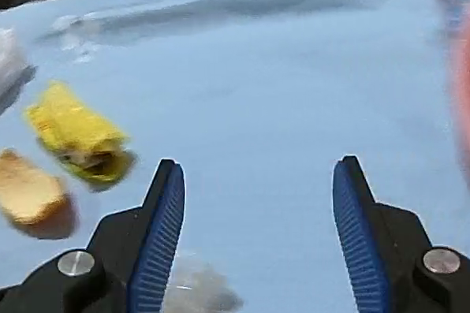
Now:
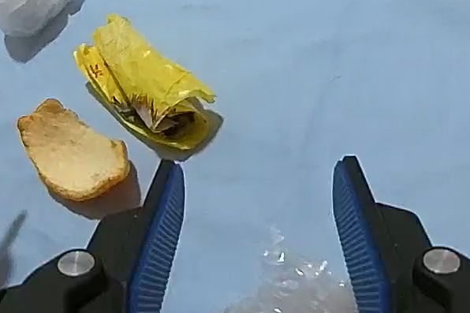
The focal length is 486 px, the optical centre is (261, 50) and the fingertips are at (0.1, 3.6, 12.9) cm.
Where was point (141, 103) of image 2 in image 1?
[72, 147]
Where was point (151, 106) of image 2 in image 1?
[78, 146]
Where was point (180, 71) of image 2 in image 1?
[101, 120]
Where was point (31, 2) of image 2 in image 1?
out of view
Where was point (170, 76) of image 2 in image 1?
[92, 124]
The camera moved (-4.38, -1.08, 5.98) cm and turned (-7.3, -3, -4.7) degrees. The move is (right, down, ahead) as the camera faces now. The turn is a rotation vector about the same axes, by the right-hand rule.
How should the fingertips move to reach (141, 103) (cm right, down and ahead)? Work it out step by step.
In image 1: (72, 147)
Lens distortion: too large to triangulate
Depth ~ 21.0 cm
Right of the camera ~ -5.3 cm
Down from the camera ~ 2.4 cm
From the fingertips = (right, down, depth) - fingertips = (-5.3, 2.4, 21.0) - (0.1, 3.6, 12.9) = (-5.4, -1.2, 8.1) cm
Is that point where the fingertips would close? no
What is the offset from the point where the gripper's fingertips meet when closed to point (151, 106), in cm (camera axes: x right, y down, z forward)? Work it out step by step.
In image 1: (78, 146)
Lens distortion: too large to triangulate
Depth ~ 20.6 cm
Right of the camera = (x - centre x) * depth / focal length = (151 - 261) * 20.6 / 486 = -4.7 cm
Down from the camera = (y - centre y) * depth / focal length = (106 - 50) * 20.6 / 486 = 2.4 cm
From the fingertips = (right, down, depth) - fingertips = (-4.7, 2.4, 20.6) - (0.1, 3.6, 12.9) = (-4.8, -1.2, 7.7) cm
Is that point where the fingertips would close? no
